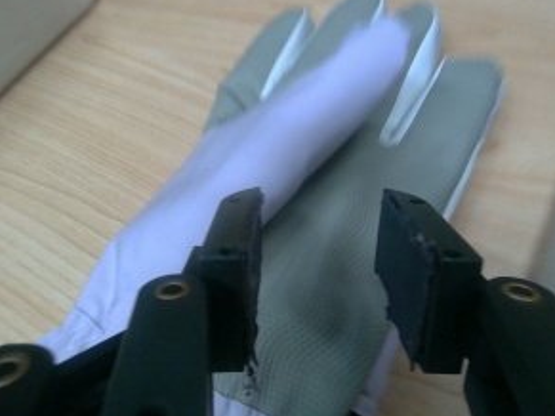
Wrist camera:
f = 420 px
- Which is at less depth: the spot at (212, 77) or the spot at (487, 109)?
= spot at (487, 109)
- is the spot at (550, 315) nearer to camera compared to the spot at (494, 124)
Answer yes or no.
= Yes
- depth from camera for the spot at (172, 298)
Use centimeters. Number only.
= 7
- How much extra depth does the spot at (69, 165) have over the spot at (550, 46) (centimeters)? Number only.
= 3
